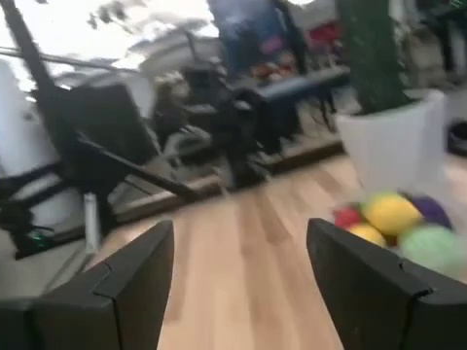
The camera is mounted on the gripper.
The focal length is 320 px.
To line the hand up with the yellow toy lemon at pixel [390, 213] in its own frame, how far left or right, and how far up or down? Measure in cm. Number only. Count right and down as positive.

(18.2, 10.0)

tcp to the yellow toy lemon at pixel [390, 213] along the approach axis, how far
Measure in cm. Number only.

20.9

